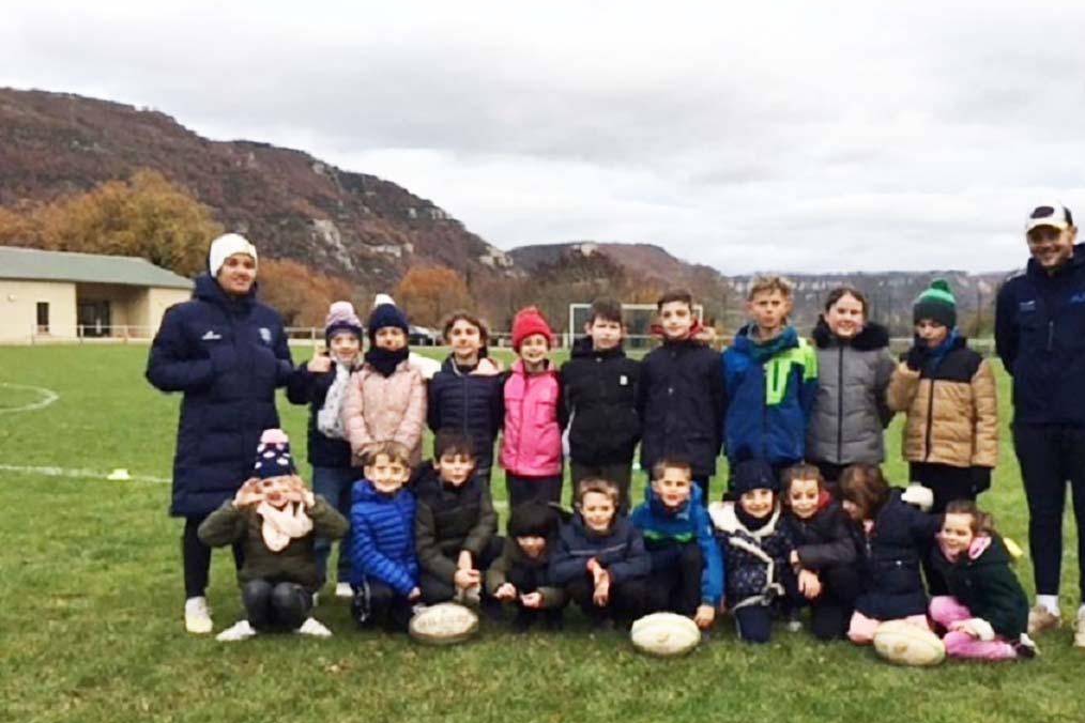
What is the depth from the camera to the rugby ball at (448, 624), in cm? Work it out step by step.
Edge pixels: (408, 624), (479, 624)
Actual size across the view ≈ 34.0 cm
Size in the image = 479 - 408 = 71 px
Focal length ≈ 1080 px
Distance = focal length * actual size / size in the image = 1080 * 34.0 / 71 = 517.2 cm
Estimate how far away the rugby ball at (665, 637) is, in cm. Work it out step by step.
Edge pixels: (629, 635), (701, 632)
Actual size across the view ≈ 33.6 cm
Size in the image = sqrt((701 - 629)^2 + (635 - 632)^2) = 72 px
Distance = focal length * actual size / size in the image = 1080 * 33.6 / 72 = 504.0 cm
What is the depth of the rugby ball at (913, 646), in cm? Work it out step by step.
Edge pixels: (872, 640), (945, 647)
Actual size across the view ≈ 33.1 cm
Size in the image = sqrt((945 - 872)^2 + (647 - 640)^2) = 73 px
Distance = focal length * actual size / size in the image = 1080 * 33.1 / 73 = 489.7 cm
